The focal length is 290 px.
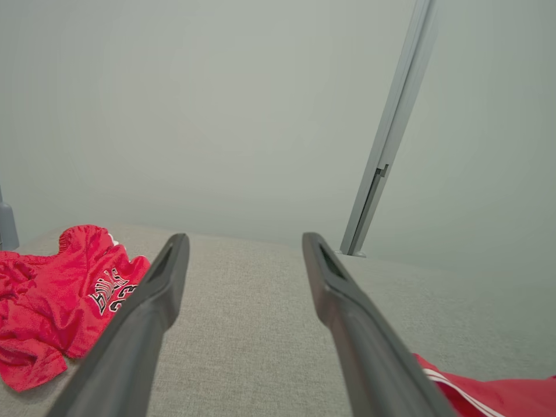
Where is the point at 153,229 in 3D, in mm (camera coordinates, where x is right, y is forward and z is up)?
(-221, 491, -38)

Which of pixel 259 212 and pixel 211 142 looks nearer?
pixel 211 142

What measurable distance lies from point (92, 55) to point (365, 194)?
2.417 feet

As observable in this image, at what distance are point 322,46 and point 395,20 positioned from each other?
0.535 ft

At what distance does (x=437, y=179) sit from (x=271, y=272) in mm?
593

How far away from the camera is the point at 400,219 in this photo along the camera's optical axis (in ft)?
2.70

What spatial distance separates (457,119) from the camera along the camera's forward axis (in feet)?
2.41

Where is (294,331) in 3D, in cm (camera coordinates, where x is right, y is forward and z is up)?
(1.7, 30.2, -13.1)

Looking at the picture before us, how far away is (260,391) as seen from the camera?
0.23 metres

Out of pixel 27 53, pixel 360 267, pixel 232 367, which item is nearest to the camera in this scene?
pixel 232 367

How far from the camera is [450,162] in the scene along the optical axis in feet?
2.53

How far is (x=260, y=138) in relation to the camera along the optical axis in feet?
2.32

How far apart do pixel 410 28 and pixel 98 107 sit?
0.73 m

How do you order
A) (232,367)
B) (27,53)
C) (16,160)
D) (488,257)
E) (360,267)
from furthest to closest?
(488,257)
(16,160)
(27,53)
(360,267)
(232,367)

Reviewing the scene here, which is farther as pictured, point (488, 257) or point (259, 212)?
point (488, 257)

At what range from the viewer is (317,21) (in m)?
0.63

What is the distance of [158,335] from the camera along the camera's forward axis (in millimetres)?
68

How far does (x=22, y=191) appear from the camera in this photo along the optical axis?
700 mm

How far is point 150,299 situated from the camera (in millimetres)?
70

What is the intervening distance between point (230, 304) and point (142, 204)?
1.750 ft

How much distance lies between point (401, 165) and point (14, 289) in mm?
798

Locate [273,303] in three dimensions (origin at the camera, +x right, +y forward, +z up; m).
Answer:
(-0.006, 0.339, -0.114)

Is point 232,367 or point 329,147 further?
point 329,147
